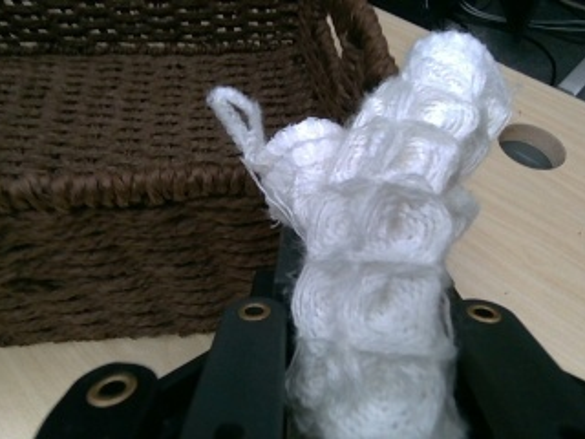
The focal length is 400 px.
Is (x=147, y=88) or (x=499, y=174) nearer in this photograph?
(x=499, y=174)

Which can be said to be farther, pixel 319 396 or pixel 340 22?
pixel 340 22

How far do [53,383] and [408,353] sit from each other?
195mm

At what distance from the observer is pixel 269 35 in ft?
1.123

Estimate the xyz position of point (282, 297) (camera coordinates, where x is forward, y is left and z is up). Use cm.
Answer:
(8.2, 0.2, -1.6)

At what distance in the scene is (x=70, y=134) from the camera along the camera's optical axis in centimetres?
28.5

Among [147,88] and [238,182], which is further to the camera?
[147,88]

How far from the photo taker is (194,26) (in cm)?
33.0

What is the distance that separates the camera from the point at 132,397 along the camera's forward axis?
0.059m

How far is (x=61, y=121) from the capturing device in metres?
0.294

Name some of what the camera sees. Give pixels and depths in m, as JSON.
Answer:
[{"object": "dark brown woven wicker basket", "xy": [105, 220], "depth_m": 0.120}, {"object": "white cloth", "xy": [386, 240], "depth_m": 0.068}]

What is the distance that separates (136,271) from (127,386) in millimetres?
97

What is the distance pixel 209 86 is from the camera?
1.036 feet

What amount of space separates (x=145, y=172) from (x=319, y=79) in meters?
0.196

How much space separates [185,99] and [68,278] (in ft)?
0.632

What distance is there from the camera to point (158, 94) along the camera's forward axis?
313 mm

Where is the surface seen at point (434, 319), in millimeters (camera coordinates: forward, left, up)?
(65, -23, -16)

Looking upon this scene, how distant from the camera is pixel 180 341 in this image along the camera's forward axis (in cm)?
20.5
